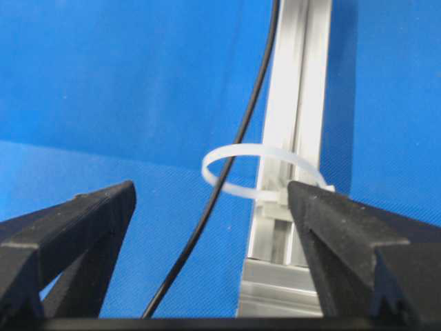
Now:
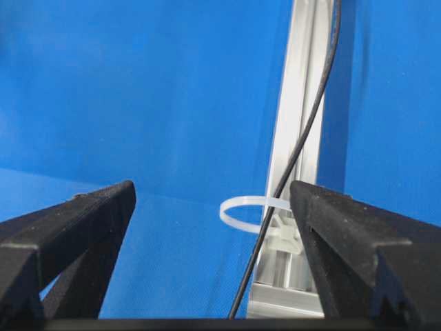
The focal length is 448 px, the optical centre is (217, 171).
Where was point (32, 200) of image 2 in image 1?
out of view
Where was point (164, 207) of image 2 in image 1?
[139, 172]
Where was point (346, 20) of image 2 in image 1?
out of view
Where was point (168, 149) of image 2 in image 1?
[143, 106]
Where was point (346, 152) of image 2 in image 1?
[355, 105]
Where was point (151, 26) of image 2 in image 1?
out of view
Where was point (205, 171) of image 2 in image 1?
[188, 130]
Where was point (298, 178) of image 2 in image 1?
[299, 132]
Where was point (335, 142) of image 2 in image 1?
[341, 94]
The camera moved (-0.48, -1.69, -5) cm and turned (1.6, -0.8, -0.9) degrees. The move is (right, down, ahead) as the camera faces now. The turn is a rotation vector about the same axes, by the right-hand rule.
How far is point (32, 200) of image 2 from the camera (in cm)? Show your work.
Match in image 1: out of view, so can't triangulate
Depth by eye ≈ 31.0 cm
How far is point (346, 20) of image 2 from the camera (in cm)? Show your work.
Match in image 1: out of view, so can't triangulate
Depth by eye ≈ 36.8 cm
